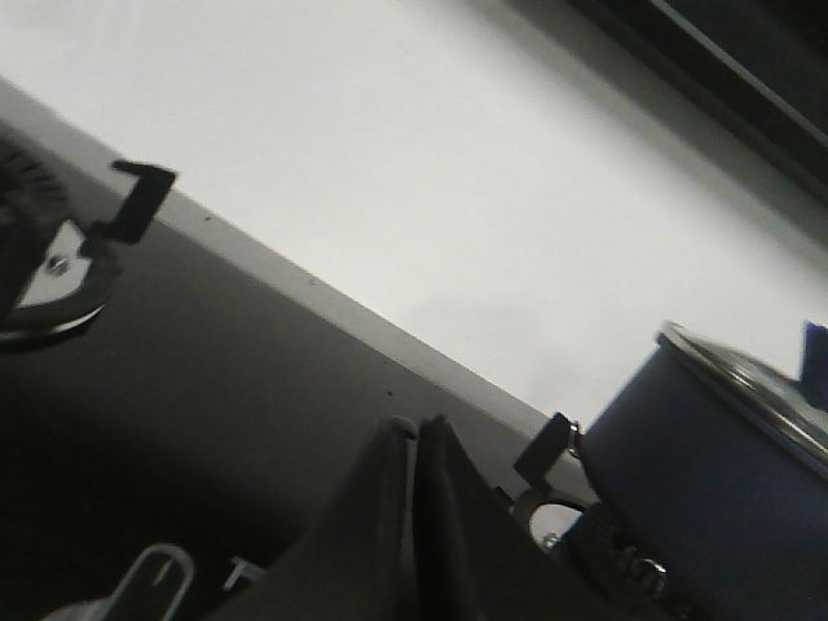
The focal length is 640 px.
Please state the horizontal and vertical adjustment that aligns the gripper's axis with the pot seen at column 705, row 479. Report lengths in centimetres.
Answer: 13.6 right; 11.5 down
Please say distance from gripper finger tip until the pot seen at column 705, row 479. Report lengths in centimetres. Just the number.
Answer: 23.0
